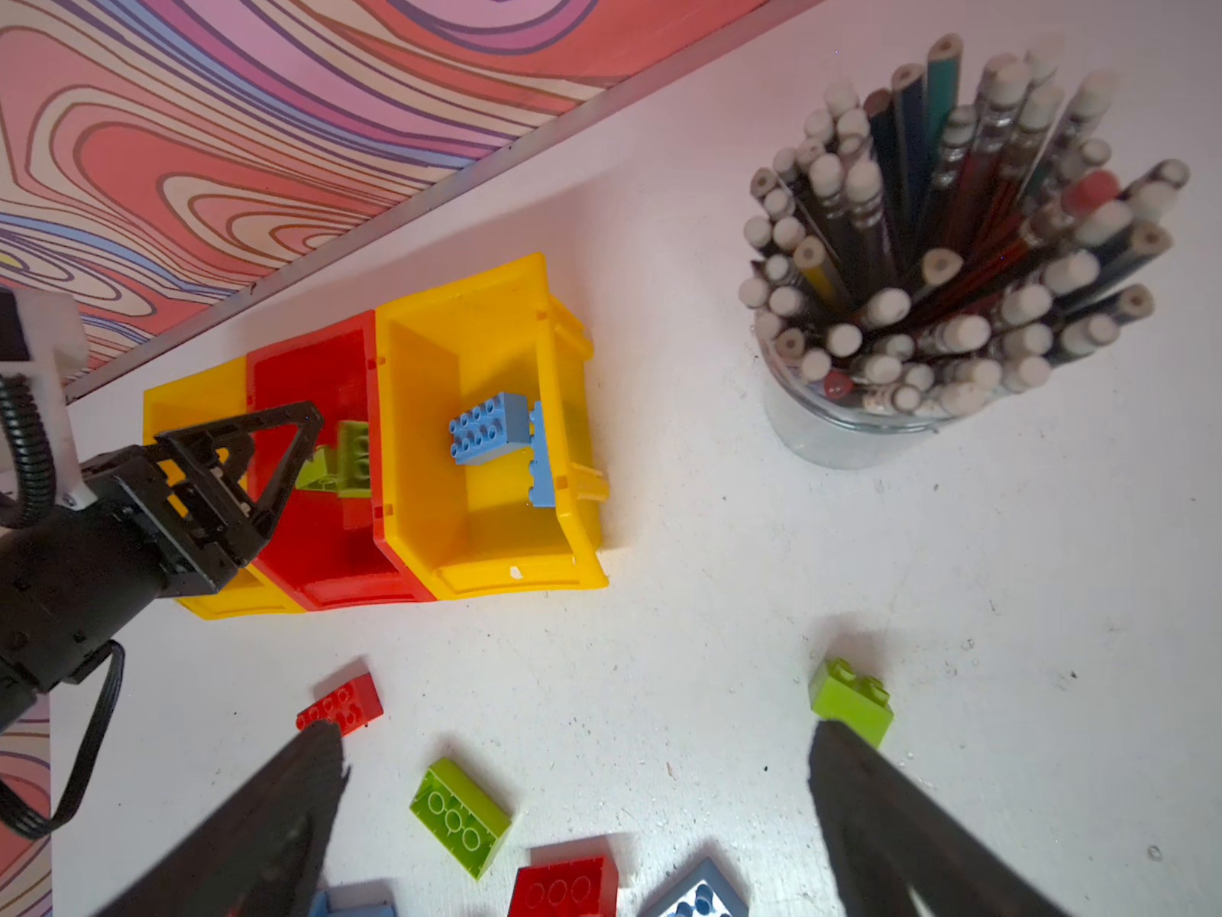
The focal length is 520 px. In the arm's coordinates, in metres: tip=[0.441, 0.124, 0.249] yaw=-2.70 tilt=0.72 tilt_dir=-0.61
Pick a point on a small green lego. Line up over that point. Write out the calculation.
Small green lego: pixel (848, 697)
Going straight down, the gripper lands at: (721, 601)
Offset right in the picture ≈ 0.063 m
Offset up in the picture ≈ -0.036 m
Picture right, in the arm's axes = (cos(yaw), sin(yaw)) = (cos(-2.70), sin(-2.70)) = (-0.904, -0.427)
Picture up, in the arm's axes = (-sin(yaw), cos(yaw)) = (0.427, -0.904)
Move = offset right × picture right + offset up × picture up = 0.063 × (-0.904, -0.427) + (-0.036) × (0.427, -0.904) = (-0.072, 0.006) m
Goal = tip + move = (0.441, 0.124) + (-0.072, 0.006) = (0.369, 0.130) m
Length of the move = √((-0.072)² + 0.006²) = 0.072 m
Lined up to begin with (within 0.02 m)? 0.072 ≥ 0.02, so no
